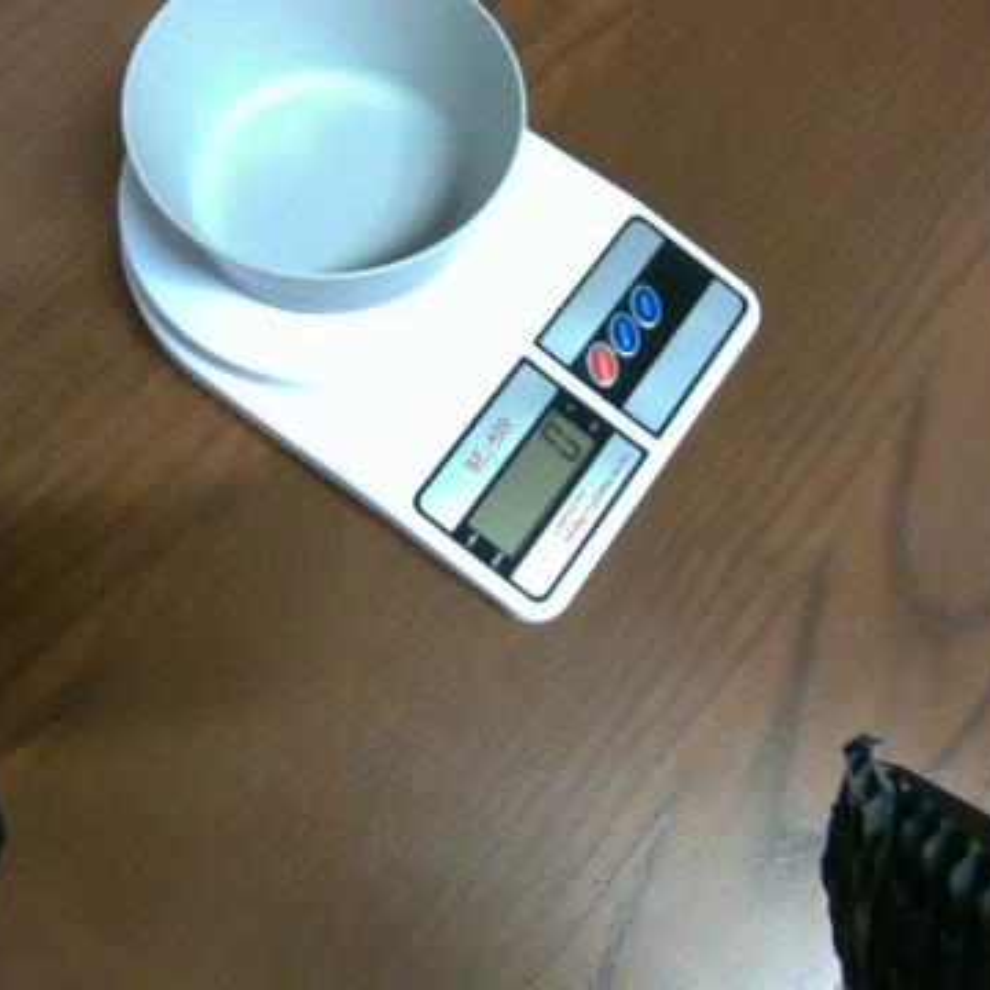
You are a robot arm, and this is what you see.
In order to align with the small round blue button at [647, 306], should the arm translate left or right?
right
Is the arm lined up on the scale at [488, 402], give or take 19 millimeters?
nope
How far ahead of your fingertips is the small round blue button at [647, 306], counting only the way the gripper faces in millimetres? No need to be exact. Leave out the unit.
251
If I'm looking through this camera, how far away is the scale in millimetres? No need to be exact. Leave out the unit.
308
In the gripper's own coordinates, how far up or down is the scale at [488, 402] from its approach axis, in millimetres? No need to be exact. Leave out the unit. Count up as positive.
-35
